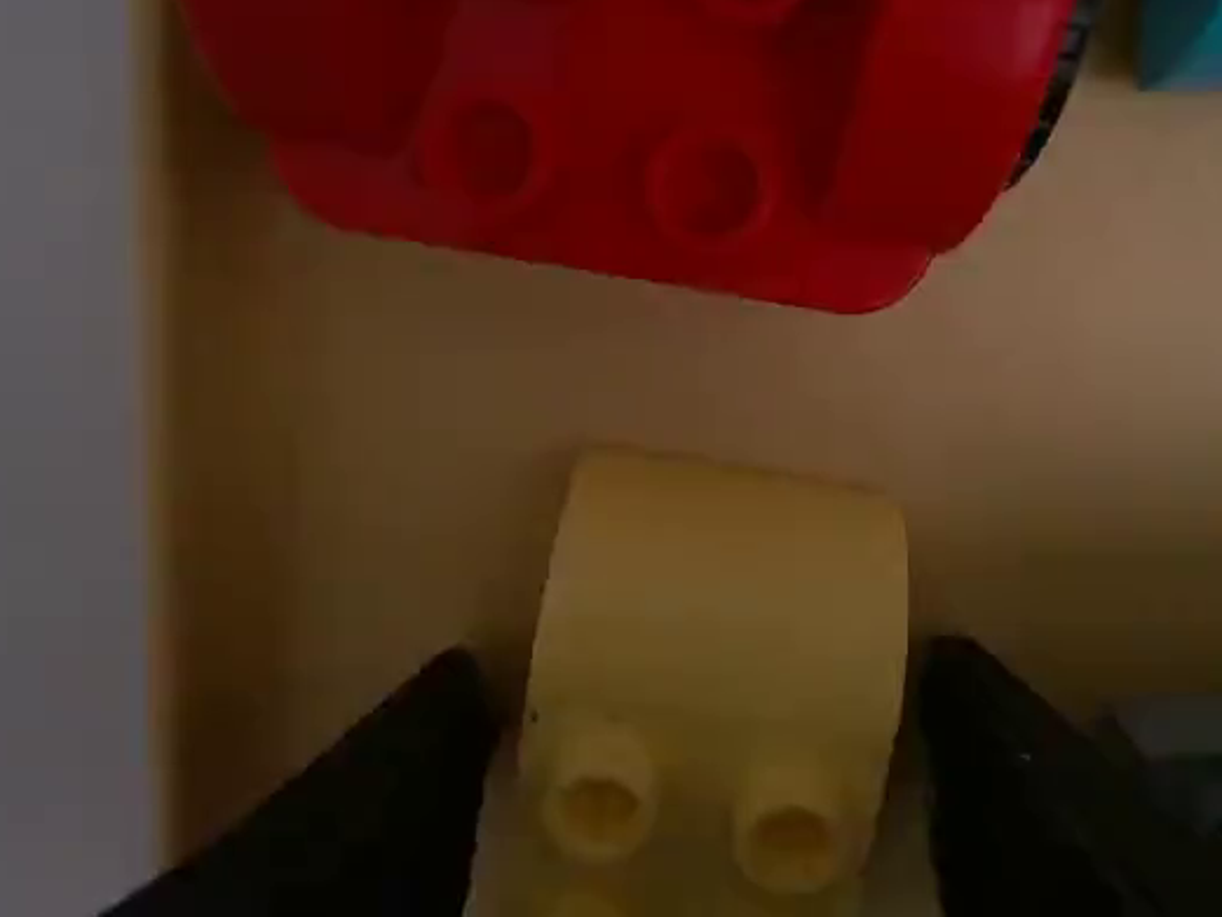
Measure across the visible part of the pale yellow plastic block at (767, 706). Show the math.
True size ≈ 3.2 cm
Endpoints: (531, 677), (896, 722)
Size in the image = √((896 - 531)² + (722 - 677)²) = 368 px
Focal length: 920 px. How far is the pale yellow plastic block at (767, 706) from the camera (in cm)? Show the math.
Depth = focal length · true size / size in the image = 920 · 3.2 / 368 = 8.0 cm
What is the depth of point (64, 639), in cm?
10.3
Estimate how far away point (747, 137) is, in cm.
6.2
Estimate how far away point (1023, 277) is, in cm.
8.8
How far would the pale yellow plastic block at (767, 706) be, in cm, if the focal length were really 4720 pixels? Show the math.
Depth = focal length · true size / size in the image = 4720 · 3.2 / 368 = 41.0 cm
